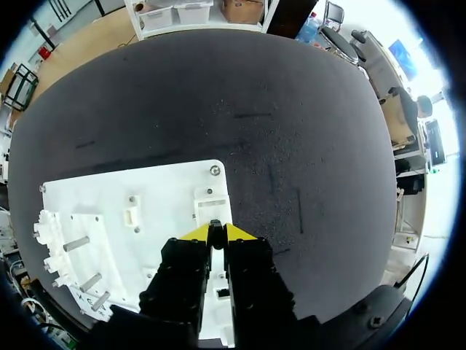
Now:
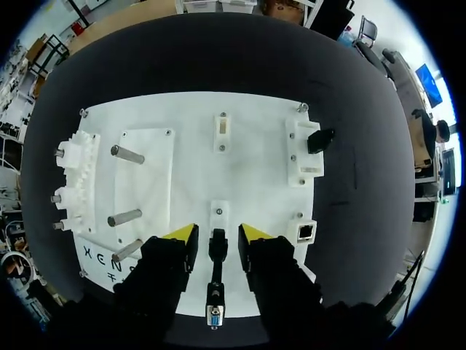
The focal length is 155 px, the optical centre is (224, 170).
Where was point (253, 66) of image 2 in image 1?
[163, 120]
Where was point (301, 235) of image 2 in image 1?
[221, 295]
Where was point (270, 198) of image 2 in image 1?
hidden
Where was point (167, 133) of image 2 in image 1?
[97, 220]
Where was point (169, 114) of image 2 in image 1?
[95, 197]
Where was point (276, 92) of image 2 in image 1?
[187, 151]
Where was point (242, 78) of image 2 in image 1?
[150, 141]
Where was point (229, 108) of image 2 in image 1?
[140, 187]
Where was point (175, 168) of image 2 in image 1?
[112, 244]
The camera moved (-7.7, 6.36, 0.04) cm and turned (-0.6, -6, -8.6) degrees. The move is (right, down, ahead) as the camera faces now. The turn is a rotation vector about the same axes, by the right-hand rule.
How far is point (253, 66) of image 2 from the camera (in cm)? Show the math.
In image 1: (163, 120)
Lens distortion: too large to triangulate
Depth ≈ 15.7 cm
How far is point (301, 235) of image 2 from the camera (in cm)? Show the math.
In image 1: (221, 295)
Lens distortion: too large to triangulate
Depth ≈ 11.5 cm
